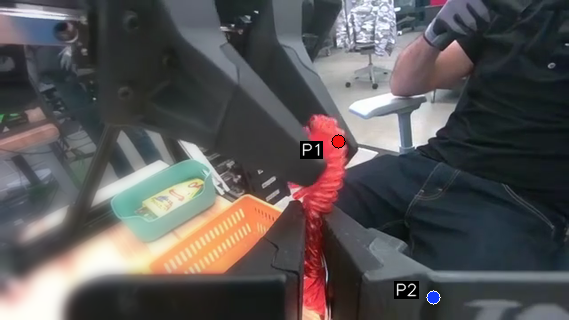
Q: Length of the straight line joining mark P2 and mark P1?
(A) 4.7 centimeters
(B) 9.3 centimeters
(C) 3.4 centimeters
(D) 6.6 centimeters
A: (D) 6.6 centimeters
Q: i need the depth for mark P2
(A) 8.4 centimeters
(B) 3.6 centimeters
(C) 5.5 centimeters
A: (B) 3.6 centimeters
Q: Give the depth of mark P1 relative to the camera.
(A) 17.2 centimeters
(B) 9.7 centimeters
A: (B) 9.7 centimeters
